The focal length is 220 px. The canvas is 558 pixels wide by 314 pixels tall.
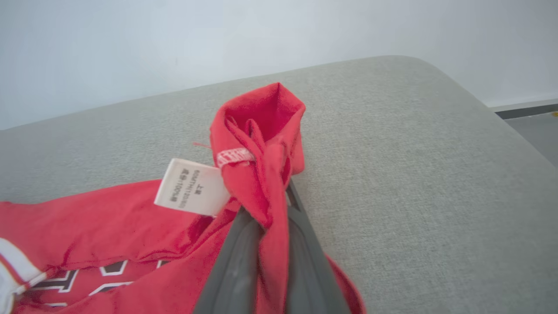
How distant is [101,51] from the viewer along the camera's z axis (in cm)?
45.1

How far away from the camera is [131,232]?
17.8 centimetres

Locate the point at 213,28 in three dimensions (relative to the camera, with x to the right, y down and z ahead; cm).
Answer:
(-13.6, -26.5, 43.7)

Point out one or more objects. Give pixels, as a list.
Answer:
- label (192, 192)

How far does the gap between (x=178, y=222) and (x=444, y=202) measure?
0.220 meters

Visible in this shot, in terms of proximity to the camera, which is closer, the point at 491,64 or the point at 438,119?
the point at 438,119

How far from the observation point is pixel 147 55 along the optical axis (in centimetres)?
46.6

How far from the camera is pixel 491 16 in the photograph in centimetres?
44.5

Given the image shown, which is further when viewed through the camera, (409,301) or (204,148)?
(204,148)

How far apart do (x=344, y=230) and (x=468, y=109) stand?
0.223m

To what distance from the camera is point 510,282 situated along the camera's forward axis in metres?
0.131

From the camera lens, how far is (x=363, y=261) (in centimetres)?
15.2

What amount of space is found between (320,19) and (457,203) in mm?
422

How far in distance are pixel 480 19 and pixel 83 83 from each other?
3.046 ft

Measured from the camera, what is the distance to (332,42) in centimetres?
47.3

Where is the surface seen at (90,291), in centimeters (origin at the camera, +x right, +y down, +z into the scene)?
(-14.4, 10.3, 15.5)

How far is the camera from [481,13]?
44.0cm

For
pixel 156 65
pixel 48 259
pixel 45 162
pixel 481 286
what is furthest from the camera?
pixel 156 65
